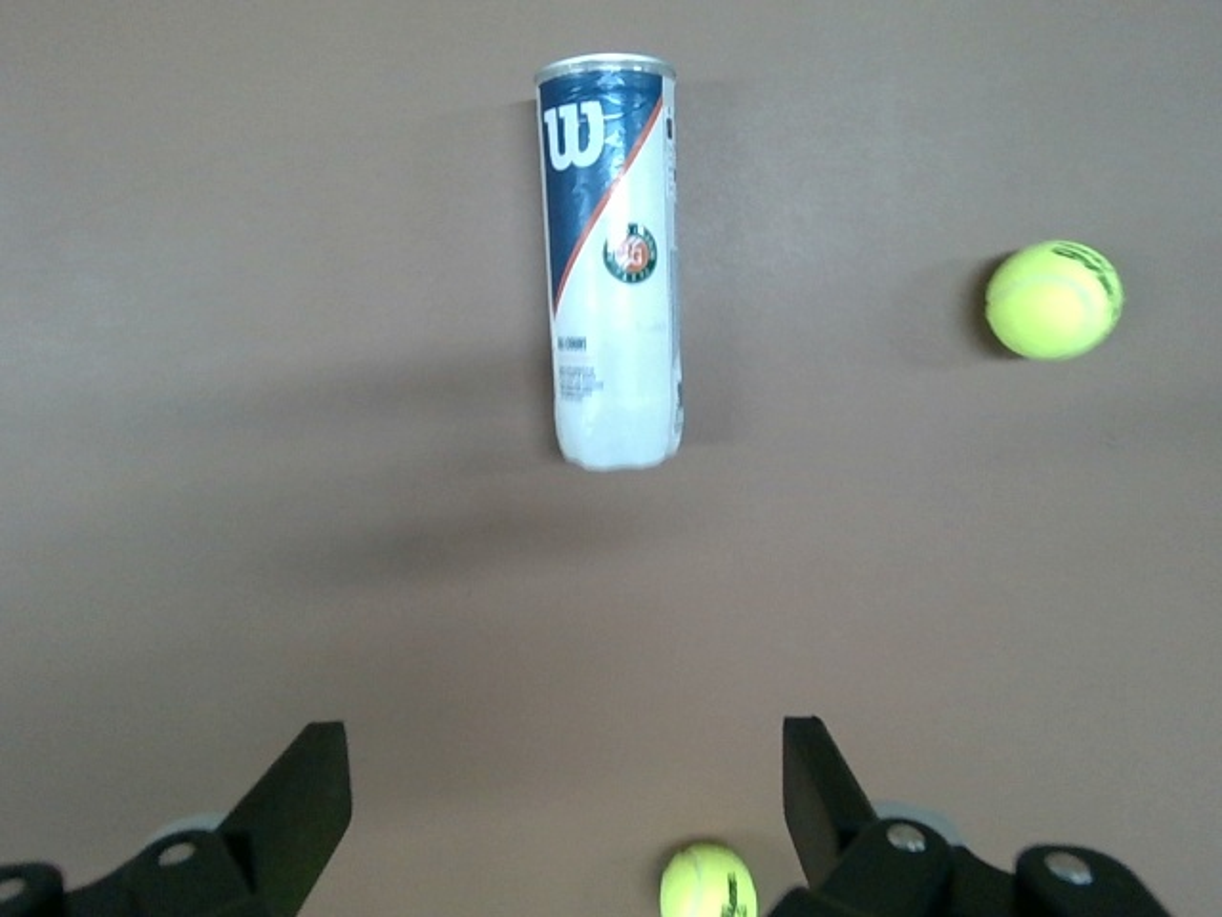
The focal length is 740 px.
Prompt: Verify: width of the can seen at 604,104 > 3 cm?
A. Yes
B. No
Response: A

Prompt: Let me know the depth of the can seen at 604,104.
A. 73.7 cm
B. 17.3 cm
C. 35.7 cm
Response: C

